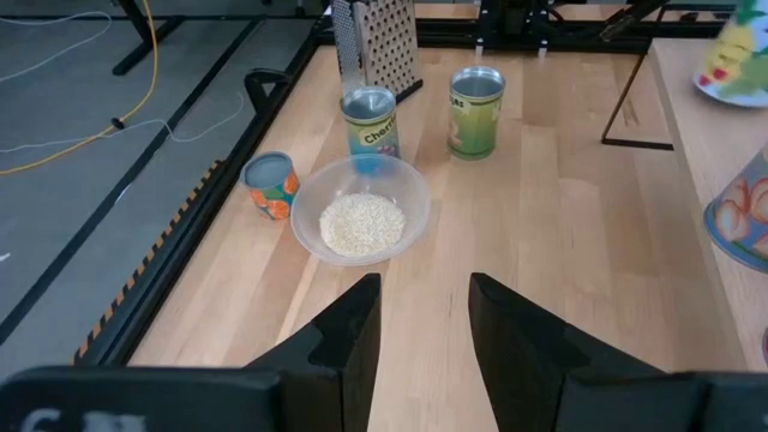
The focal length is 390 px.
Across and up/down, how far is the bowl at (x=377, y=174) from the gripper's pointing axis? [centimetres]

You'd move 2.5 cm left and 5.7 cm down.

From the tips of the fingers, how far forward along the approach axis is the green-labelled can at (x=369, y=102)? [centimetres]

Approx. 40.0 cm.

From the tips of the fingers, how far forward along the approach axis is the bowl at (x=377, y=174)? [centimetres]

Roughly 37.8 cm.

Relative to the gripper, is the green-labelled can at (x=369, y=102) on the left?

Yes

